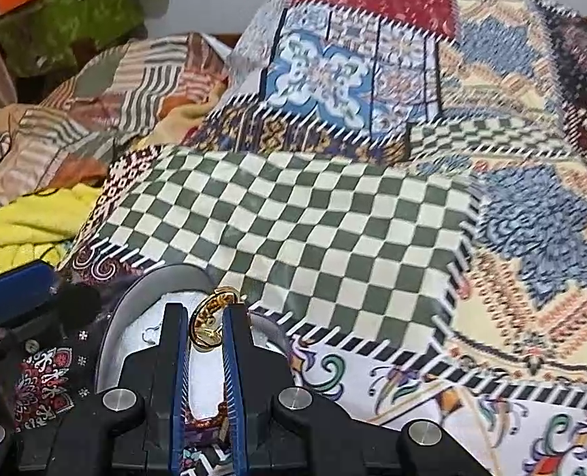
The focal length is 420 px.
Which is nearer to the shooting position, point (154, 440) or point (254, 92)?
point (154, 440)

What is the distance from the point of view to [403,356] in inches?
7.90

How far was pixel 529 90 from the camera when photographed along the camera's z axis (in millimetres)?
440

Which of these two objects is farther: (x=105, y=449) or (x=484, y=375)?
(x=484, y=375)

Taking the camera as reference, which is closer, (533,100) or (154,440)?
(154,440)

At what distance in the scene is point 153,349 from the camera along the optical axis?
0.308 ft

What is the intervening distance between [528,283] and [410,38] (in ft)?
1.326

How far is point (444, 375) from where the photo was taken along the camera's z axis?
0.188 metres

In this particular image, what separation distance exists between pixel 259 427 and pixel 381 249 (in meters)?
0.169

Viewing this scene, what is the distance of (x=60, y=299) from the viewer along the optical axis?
0.139m

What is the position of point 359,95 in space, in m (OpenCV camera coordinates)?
(0.082, -0.163, 0.469)

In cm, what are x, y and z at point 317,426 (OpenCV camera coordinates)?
(0.6, 3.5, 7.4)

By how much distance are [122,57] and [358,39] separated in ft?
2.224

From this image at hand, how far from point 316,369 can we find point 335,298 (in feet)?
0.131

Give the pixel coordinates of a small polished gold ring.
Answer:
(208,319)

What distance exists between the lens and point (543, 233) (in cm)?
23.1

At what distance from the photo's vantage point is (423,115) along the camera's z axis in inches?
17.88

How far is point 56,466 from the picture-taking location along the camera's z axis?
54mm
